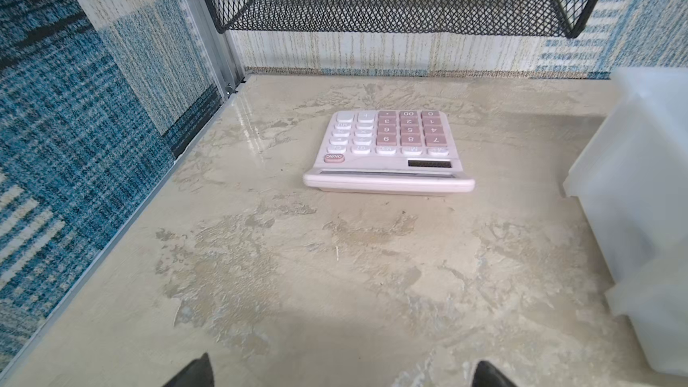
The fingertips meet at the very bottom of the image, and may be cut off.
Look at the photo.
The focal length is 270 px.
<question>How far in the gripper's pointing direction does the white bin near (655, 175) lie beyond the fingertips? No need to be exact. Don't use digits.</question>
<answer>seven centimetres</answer>
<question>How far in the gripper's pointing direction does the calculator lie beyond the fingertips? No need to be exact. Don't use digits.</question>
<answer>seventeen centimetres</answer>
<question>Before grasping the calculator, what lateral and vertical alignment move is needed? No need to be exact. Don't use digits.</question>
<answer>four centimetres right, four centimetres up</answer>
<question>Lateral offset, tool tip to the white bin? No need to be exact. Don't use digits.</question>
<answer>seventeen centimetres right</answer>
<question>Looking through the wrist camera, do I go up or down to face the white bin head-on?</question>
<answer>up</answer>
